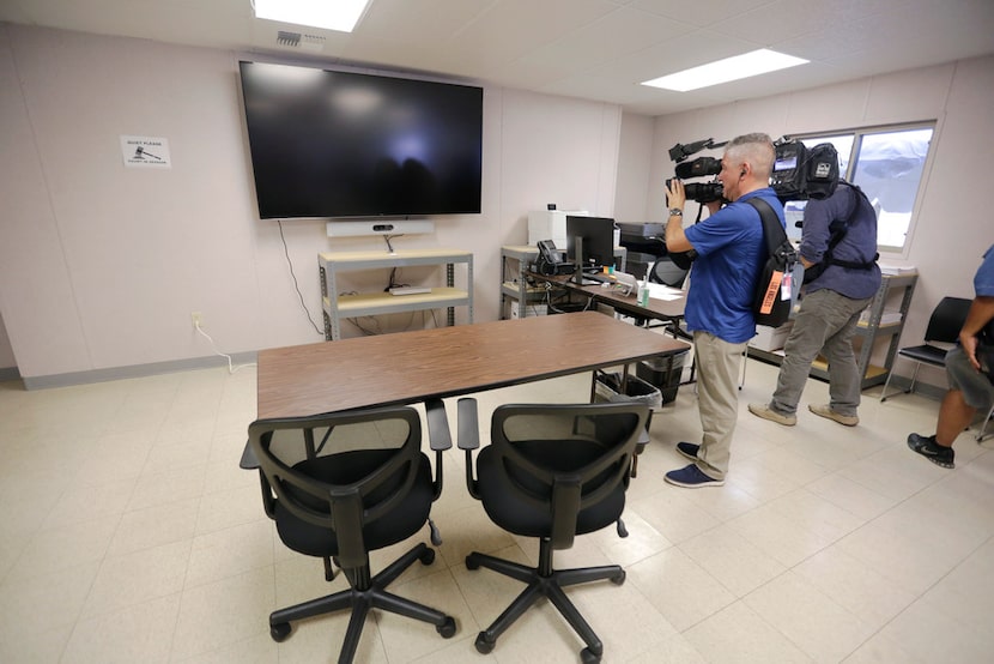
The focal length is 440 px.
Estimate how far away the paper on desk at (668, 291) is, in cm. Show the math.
Edges: (648, 289), (683, 296)
Physical span ≈ 25.2 cm
Span in the image = sqrt((683 - 648)^2 + (296 - 289)^2) = 36 px
Distance = focal length * physical span / span in the image = 440 * 25.2 / 36 = 308.0 cm
